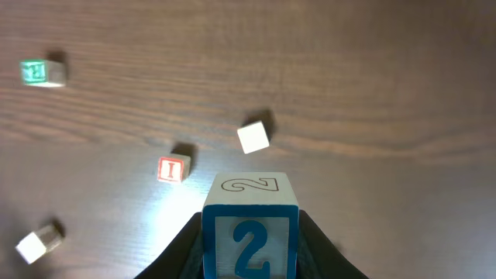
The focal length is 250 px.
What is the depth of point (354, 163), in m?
0.315
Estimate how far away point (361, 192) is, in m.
0.318
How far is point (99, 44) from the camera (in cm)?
33.2
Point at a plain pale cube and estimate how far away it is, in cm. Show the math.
Location: (252, 134)
Opposite edges: (249, 124), (257, 149)
Size in pixels = sqrt((257 - 249)^2 + (149 - 124)^2) = 26 px
Real size: about 3.1 cm
Distance = focal length * real size / size in pixels = 250 * 3.1 / 26 = 29.8 cm
